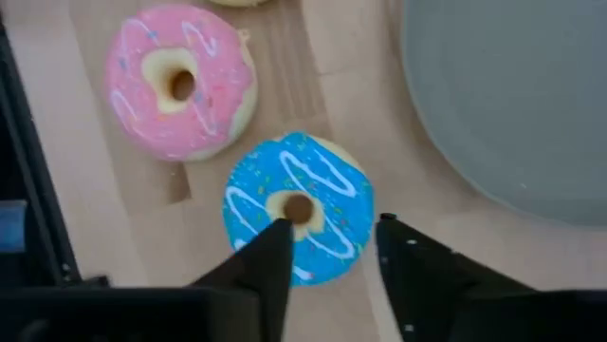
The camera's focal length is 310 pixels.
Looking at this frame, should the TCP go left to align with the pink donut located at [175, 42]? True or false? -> true
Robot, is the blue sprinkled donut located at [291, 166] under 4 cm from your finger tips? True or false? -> false
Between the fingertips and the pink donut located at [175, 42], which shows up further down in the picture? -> the fingertips
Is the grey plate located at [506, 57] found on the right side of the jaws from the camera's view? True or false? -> true
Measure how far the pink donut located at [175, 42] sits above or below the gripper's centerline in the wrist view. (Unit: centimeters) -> 6.3 up
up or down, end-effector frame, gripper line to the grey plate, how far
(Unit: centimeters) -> 5.6 up
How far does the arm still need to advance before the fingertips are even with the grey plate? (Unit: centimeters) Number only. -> 8.0
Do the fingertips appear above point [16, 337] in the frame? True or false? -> true
